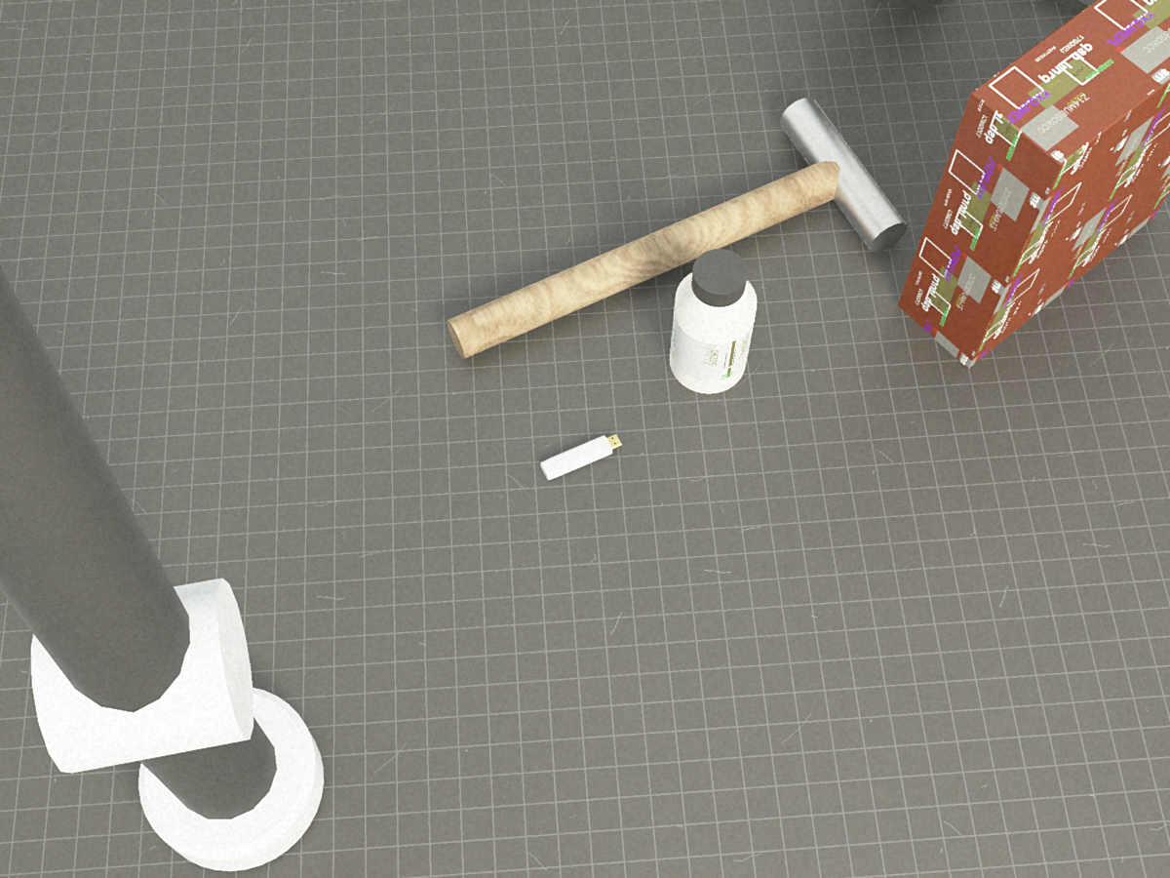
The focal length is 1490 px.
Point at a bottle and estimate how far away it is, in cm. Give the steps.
Pixel: (713, 323)
Endpoints: (674, 316), (752, 325)
Size in pixels = √((752 − 674)² + (325 − 316)²) = 79 px
Actual size ≈ 4.4 cm
Depth = focal length × actual size ÷ size in pixels = 1490 × 4.4 ÷ 79 = 83.0 cm
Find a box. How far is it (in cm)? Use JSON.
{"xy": [1046, 176], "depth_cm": 73.0}
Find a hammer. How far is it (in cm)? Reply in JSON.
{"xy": [700, 235], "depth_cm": 90.8}
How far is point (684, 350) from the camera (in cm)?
85.4
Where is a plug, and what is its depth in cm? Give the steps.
Pixel: (579, 456)
Endpoints: (543, 471), (618, 439)
Size in pixels = √((618 − 543)² + (471 − 439)²) = 82 px
Actual size ≈ 4.8 cm
Depth = focal length × actual size ÷ size in pixels = 1490 × 4.8 ÷ 82 = 87.2 cm
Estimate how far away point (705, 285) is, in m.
0.81
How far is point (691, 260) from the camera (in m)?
0.93
